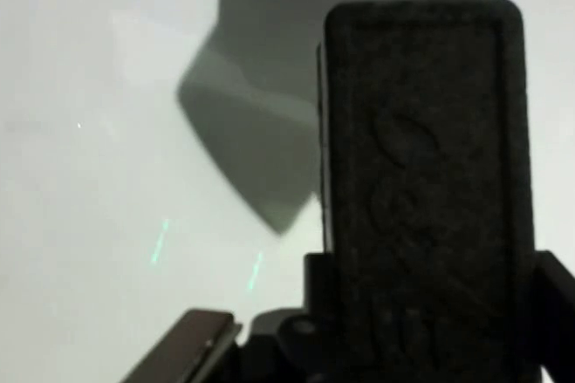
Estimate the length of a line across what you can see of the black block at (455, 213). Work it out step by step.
Actual size ≈ 4.9 cm
Endpoints: (323, 214), (532, 213)
Size in the image = √((532 − 323)² + (214 − 213)²) = 209 px
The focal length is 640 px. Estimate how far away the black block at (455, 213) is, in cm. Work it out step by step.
Depth = focal length × actual size / size in the image = 640 × 4.9 / 209 = 15.0 cm
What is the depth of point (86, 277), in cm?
28.6
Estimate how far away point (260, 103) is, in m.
0.344
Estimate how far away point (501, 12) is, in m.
0.153
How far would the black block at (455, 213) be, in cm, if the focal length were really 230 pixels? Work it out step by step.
Depth = focal length × actual size / size in the image = 230 × 4.9 / 209 = 5.4 cm
